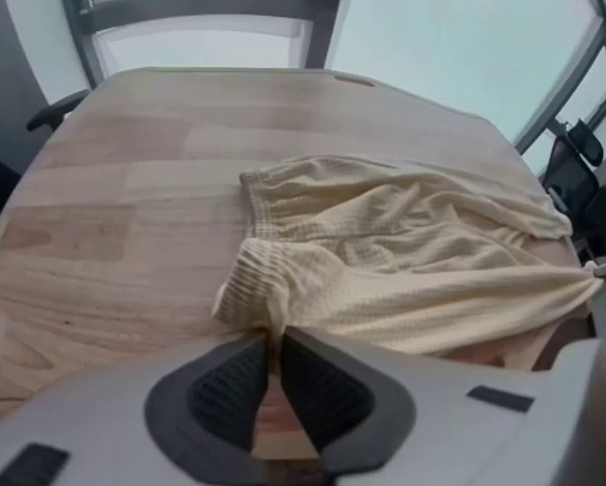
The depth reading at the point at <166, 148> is 257 mm.
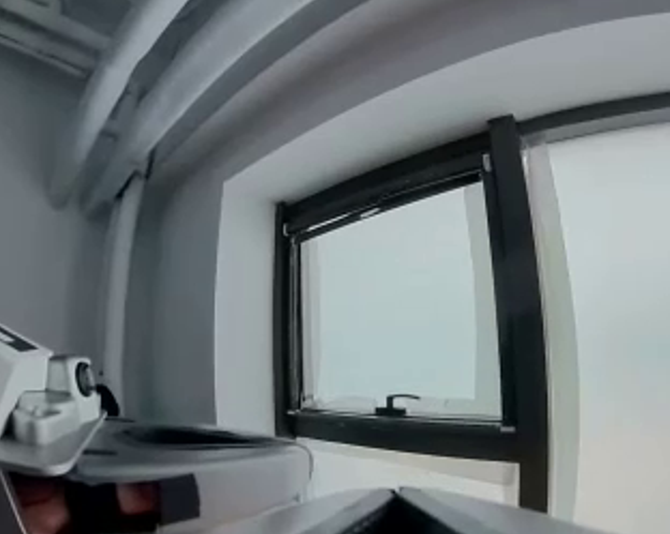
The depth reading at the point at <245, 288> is 1226 mm.
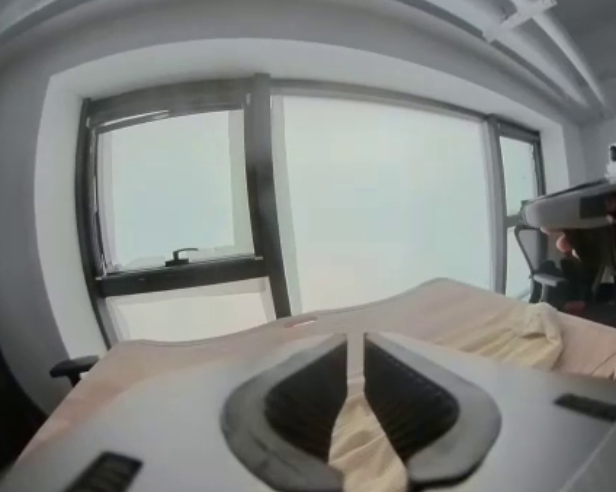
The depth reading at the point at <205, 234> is 1035 mm.
